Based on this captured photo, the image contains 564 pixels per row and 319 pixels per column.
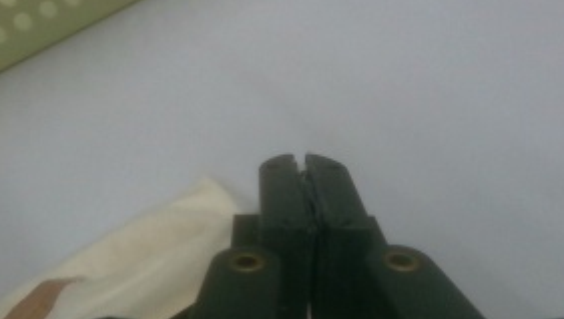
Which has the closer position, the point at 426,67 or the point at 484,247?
the point at 484,247

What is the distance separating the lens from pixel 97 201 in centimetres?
19.0

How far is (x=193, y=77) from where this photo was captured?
0.231 metres

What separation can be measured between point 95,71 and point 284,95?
0.107m

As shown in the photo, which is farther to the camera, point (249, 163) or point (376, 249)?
point (249, 163)

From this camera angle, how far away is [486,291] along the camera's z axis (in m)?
0.162

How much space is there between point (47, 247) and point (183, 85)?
10.3cm

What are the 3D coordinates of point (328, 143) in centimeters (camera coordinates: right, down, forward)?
(2.1, -0.7, 20.3)

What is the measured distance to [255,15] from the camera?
25.8 cm

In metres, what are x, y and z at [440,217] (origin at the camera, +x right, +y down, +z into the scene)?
(0.064, 0.024, 0.180)

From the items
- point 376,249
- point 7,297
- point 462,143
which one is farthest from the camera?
point 462,143

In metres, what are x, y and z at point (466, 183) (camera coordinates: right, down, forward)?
(0.078, 0.010, 0.188)

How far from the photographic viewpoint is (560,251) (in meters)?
0.170

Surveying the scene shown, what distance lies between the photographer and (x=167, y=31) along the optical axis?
254 millimetres

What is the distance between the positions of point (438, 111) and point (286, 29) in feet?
0.318

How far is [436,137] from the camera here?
0.665ft

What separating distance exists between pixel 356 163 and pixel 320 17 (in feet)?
0.339

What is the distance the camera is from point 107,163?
20.2 centimetres

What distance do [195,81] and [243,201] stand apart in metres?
0.079

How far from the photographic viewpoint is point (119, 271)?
0.553ft

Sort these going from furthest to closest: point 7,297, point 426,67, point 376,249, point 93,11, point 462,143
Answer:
point 93,11, point 426,67, point 462,143, point 7,297, point 376,249

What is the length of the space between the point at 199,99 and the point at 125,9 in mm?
96

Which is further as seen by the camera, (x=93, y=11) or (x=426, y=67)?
(x=93, y=11)
